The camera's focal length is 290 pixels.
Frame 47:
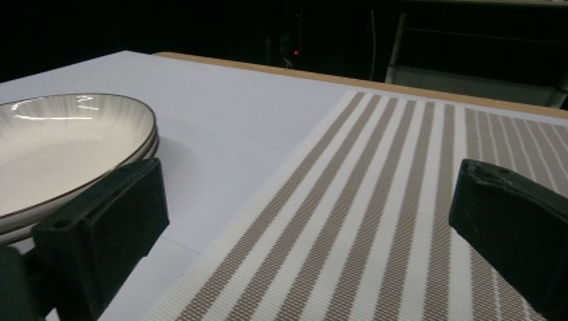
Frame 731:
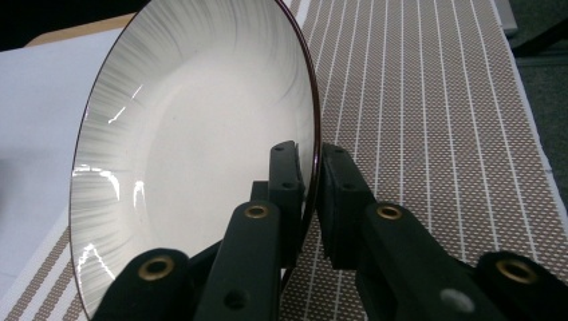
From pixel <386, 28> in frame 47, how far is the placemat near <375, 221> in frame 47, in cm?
They're about 160.8 centimetres apart.
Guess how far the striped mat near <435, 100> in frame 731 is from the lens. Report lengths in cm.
Roughly 17.8 centimetres.
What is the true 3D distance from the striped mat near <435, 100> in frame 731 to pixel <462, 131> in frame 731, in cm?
Around 2.8 centimetres, point to point.
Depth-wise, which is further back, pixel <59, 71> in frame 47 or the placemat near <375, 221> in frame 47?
Pixel <59, 71> in frame 47, it's more distant.
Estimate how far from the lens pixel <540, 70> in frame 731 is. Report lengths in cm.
Somewhere near 111.3 centimetres.
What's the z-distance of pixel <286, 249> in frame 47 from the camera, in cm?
18.4 centimetres or so.
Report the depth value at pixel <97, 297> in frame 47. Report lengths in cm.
6.1 centimetres from the camera.
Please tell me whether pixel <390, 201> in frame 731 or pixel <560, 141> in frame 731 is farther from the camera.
Probably pixel <560, 141> in frame 731.
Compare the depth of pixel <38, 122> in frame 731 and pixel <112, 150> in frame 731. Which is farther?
The farther one is pixel <38, 122> in frame 731.
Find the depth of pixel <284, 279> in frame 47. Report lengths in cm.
16.6 centimetres.
